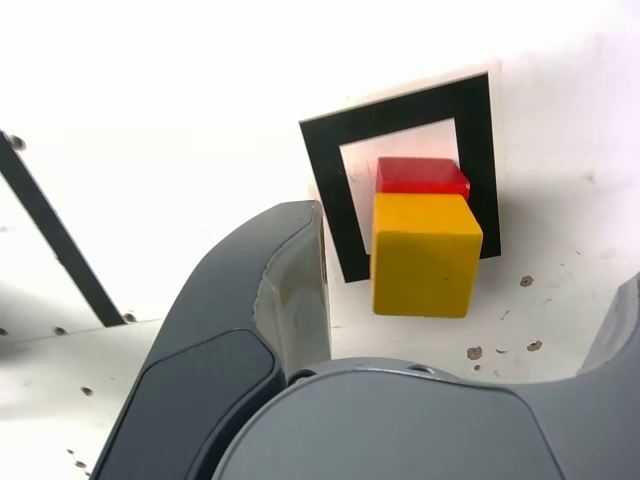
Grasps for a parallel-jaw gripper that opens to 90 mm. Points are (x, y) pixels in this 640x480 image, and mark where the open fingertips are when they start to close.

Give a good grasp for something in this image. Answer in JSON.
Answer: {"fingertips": [[324, 235], [507, 242]]}

